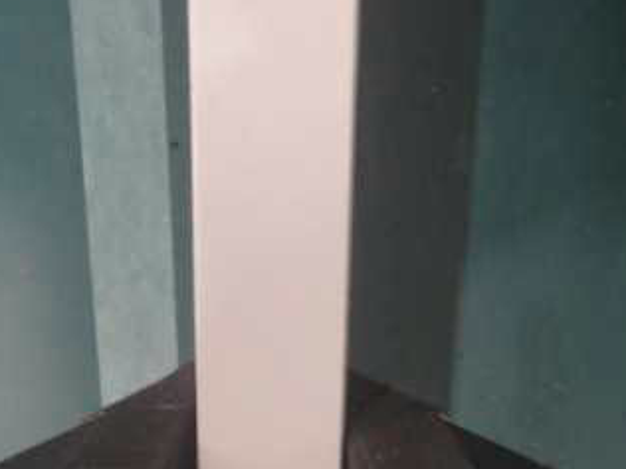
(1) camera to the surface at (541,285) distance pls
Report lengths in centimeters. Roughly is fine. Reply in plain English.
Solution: Depth: 19 cm.
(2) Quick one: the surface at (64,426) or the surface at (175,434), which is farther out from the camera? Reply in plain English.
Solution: The farther one is the surface at (64,426).
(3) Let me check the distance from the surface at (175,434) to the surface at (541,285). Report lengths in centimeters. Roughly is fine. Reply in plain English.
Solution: That's roughly 8 cm.
